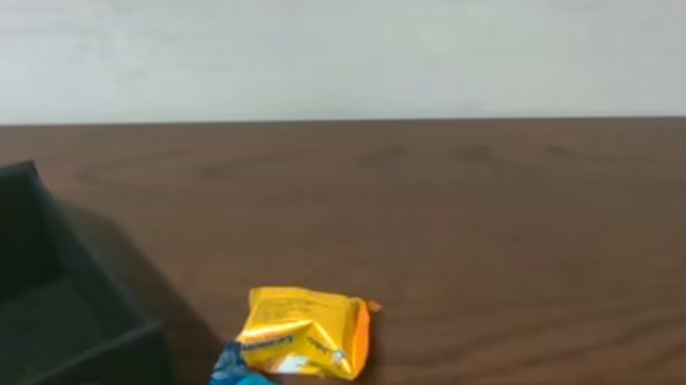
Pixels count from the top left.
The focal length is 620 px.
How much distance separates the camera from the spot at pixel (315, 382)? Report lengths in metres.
about 0.319m
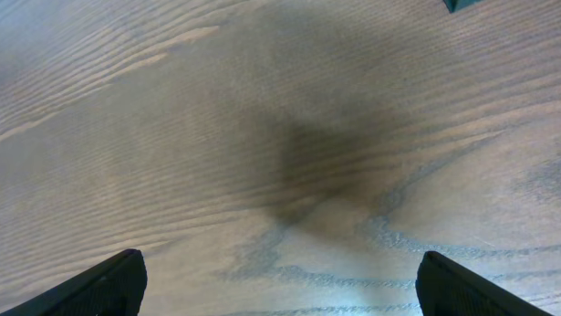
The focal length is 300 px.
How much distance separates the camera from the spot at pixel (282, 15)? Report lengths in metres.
about 0.262m
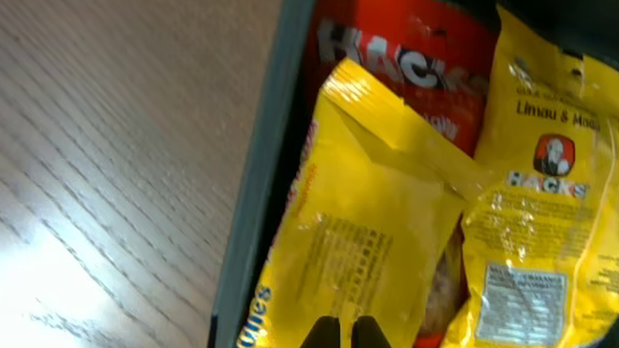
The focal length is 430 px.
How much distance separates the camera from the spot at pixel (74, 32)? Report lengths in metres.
about 0.182m
